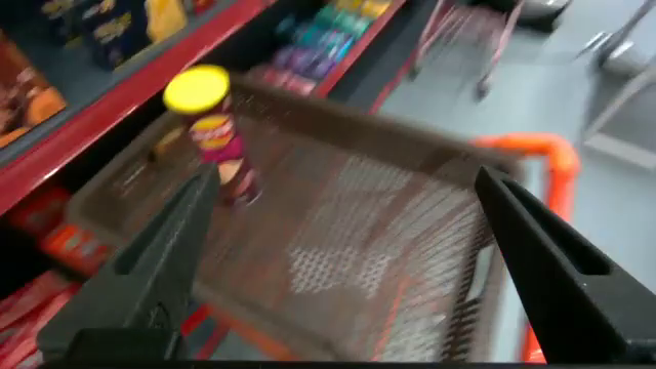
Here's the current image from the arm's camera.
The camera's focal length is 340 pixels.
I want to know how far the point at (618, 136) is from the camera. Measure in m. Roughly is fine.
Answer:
1.53 metres.
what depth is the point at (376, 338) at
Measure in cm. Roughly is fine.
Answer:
It's 43 centimetres away.
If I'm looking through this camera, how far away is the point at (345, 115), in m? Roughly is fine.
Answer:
About 0.54 metres.
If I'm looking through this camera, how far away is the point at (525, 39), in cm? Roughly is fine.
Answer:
Its depth is about 196 centimetres.
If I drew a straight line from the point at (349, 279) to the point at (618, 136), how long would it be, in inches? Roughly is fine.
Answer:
It's about 68 inches.
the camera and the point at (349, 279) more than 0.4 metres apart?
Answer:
Yep.
